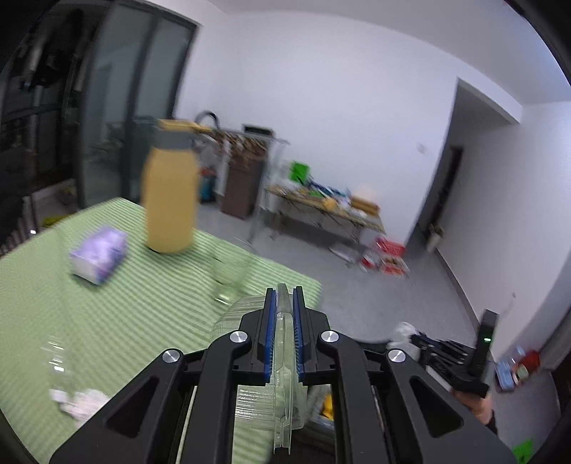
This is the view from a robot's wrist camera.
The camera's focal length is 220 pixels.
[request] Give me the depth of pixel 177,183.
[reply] around 427 mm
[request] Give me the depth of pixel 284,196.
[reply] around 2032 mm
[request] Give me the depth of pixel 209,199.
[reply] around 2647 mm
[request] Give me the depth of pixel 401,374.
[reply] around 52 mm
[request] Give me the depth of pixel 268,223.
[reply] around 2512 mm
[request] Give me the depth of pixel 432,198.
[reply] around 3473 mm
